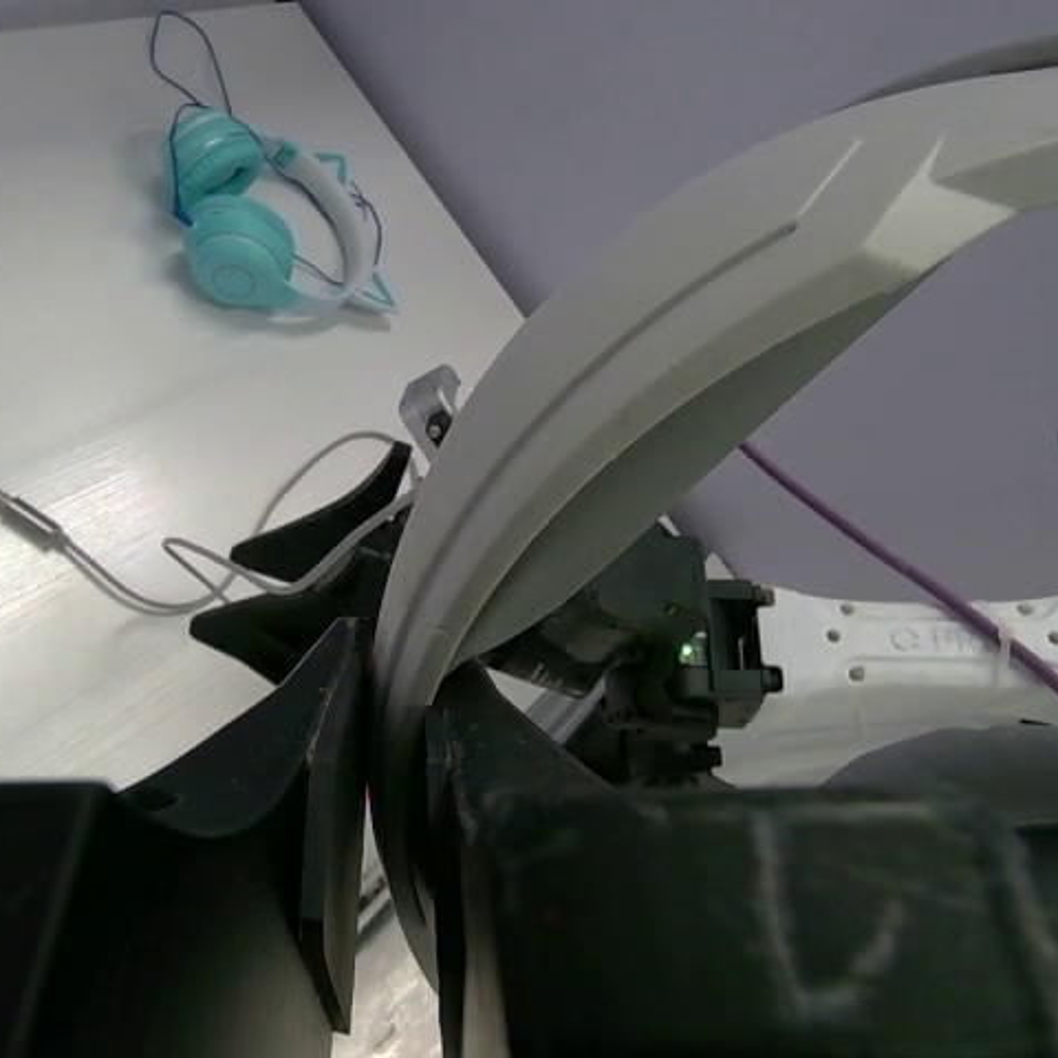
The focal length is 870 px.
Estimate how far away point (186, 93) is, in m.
0.773
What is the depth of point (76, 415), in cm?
61.0
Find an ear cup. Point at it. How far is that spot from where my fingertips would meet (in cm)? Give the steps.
Where the fingertips would meet: at (397, 635), depth ≈ 14.9 cm
Ear cup: at (236, 236), depth ≈ 65.1 cm
Forward = object depth - fingertip depth = 65.1 - 14.9 = 50.2 cm
Right of the fingertips ≈ -14.2 cm
Down from the fingertips ≈ -24.7 cm
Total distance = sqrt(forward^2 + right^2 + down^2) = sqrt(50.2^2 + (-14.2)^2 + (-24.7)^2) = 57.7 cm
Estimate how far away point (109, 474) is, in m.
0.606
